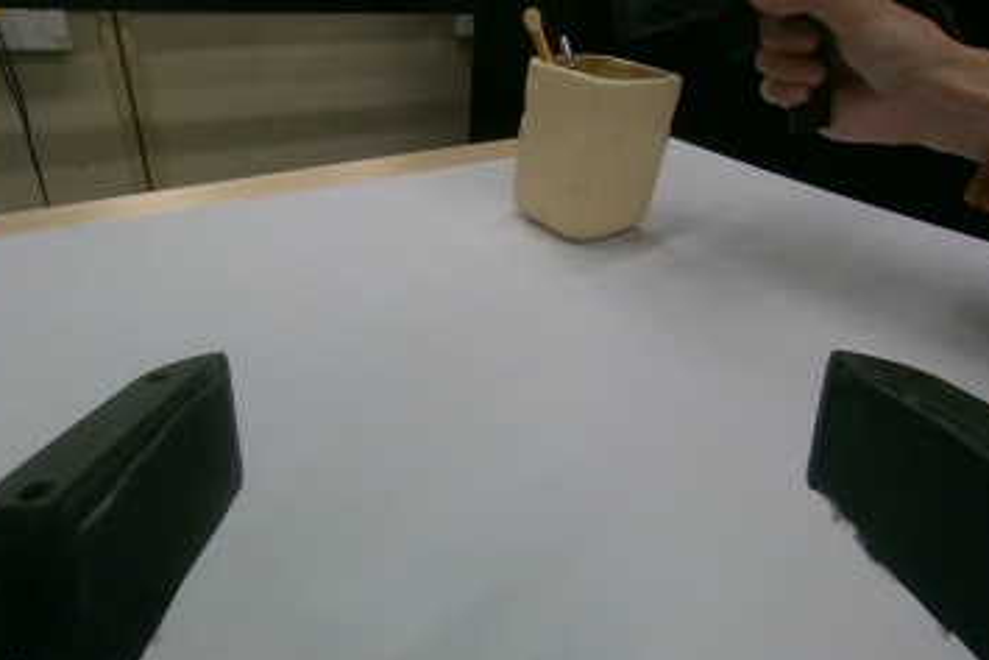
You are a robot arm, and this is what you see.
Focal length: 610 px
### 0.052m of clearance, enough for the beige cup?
No

